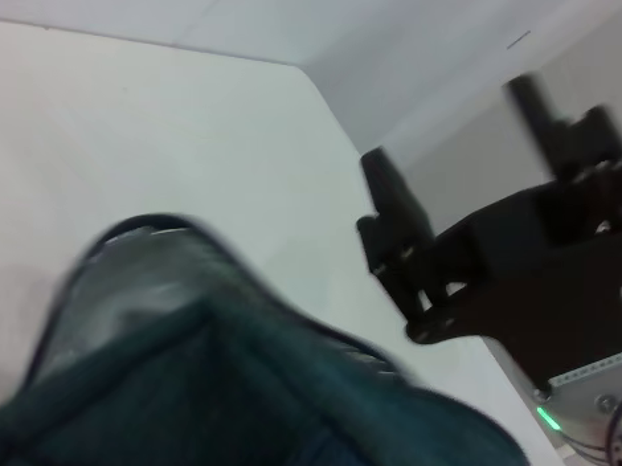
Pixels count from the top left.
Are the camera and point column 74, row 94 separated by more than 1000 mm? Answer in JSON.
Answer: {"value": false}
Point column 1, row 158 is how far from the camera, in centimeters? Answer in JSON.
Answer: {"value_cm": 45.3}
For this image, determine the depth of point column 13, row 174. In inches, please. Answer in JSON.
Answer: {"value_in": 17.9}
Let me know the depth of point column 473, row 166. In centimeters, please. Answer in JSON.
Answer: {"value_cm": 171.7}
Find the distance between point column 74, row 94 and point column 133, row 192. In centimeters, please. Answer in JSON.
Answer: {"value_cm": 7.9}
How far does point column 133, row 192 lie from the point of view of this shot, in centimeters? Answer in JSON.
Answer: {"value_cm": 53.2}
